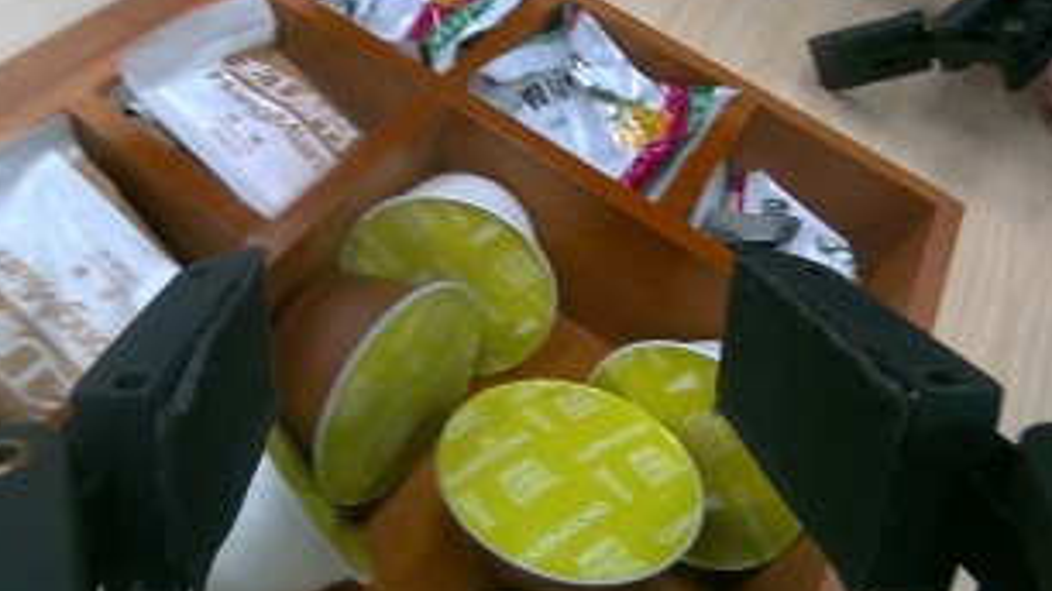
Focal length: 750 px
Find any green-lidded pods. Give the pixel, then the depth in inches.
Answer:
568,475, 5.9 inches
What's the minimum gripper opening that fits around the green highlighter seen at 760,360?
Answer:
I can't spot any green highlighter.
